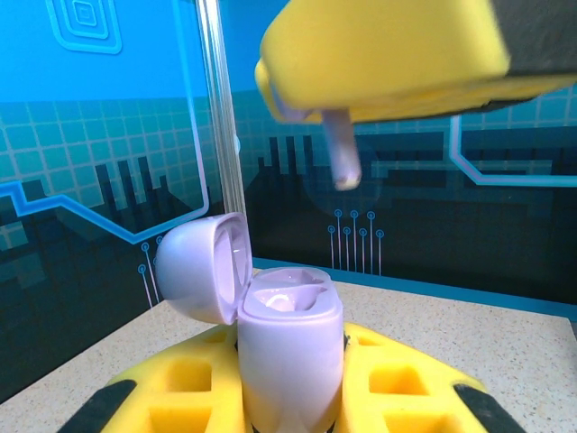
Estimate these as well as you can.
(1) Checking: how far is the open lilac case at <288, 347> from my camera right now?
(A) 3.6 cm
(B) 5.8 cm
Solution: (B)
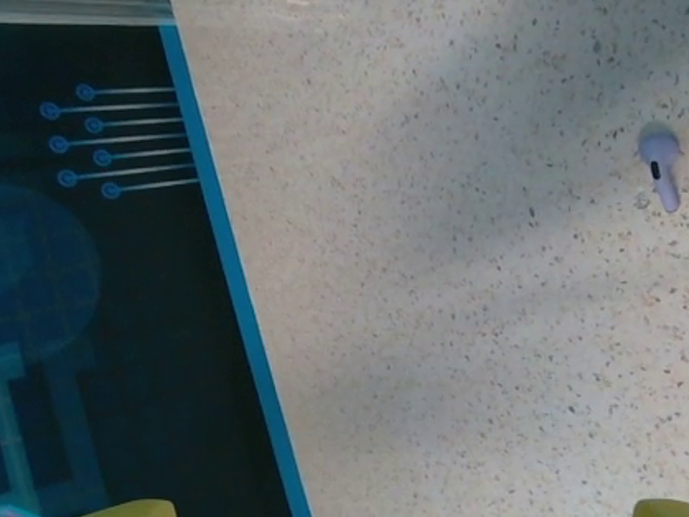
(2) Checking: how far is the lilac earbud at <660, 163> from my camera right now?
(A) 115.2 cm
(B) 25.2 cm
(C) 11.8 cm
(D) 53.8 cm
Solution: (B)
